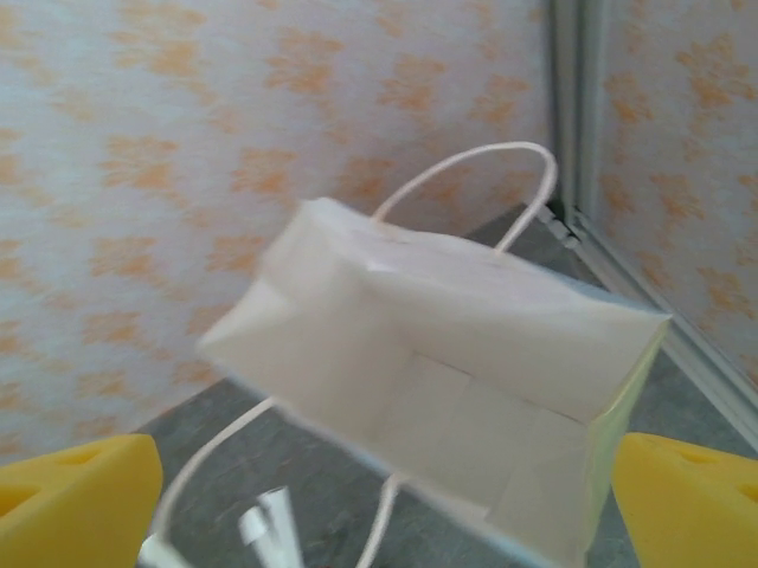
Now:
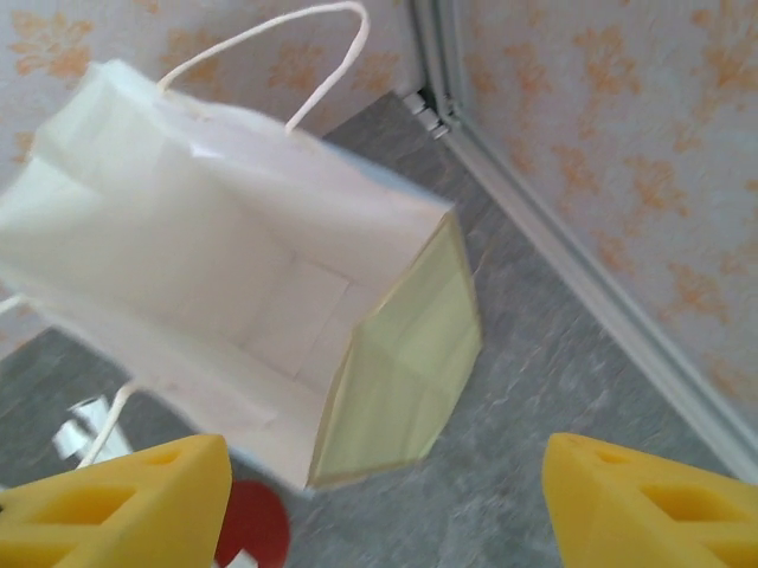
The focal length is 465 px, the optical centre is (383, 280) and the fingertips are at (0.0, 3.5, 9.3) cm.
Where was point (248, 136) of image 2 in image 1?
[442, 256]
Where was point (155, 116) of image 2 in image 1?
[345, 240]
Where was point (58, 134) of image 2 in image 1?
[274, 258]
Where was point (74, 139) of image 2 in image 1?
[283, 261]
